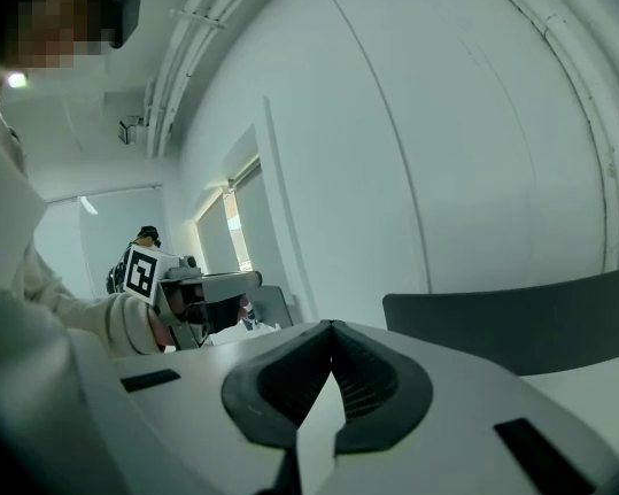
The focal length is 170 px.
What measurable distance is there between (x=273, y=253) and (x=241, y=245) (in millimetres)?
427

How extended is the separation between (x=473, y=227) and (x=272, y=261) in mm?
1059

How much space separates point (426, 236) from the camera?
0.395 meters

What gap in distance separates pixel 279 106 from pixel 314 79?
0.642 ft

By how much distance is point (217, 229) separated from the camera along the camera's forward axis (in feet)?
5.335

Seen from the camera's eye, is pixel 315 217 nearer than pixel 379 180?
No

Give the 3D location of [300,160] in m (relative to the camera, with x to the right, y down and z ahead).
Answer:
(-0.040, -0.327, 0.611)

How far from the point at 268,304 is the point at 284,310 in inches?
4.70

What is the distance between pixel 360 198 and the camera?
1.624ft

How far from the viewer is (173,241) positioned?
2.006 metres

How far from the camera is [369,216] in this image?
1.605ft

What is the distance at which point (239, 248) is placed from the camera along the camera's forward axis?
1.389 meters

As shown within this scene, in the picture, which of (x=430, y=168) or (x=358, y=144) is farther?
(x=358, y=144)

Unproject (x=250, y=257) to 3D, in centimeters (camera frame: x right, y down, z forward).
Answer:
(-45.8, 8.2, 134.3)

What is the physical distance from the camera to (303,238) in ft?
2.235

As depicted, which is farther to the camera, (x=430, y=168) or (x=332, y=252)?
(x=332, y=252)

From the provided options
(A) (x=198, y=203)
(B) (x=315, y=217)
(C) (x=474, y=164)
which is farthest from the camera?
(A) (x=198, y=203)

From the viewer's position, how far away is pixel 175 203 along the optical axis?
2030 mm

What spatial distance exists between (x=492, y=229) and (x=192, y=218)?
2.608 meters

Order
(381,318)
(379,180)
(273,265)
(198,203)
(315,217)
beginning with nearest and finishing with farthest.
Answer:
(379,180) < (381,318) < (315,217) < (273,265) < (198,203)

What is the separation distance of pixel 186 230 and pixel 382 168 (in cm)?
250.8

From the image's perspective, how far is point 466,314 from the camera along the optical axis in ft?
0.881

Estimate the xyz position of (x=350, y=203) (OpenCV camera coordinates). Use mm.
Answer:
(128, -136, 519)
